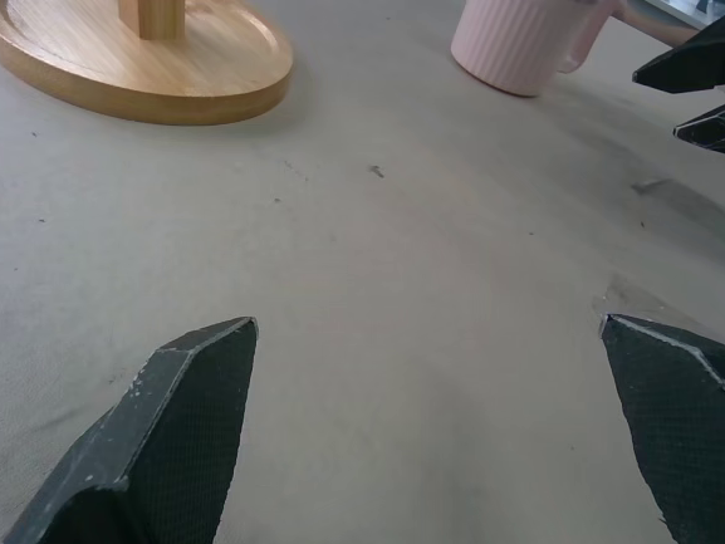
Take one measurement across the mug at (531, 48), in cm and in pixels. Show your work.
Real span: about 9.6 cm
Endpoints: (451, 48), (591, 48)
Span in the image = 591 - 451 = 140 px
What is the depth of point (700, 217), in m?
0.286
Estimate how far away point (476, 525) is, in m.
0.122
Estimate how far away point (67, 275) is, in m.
0.134
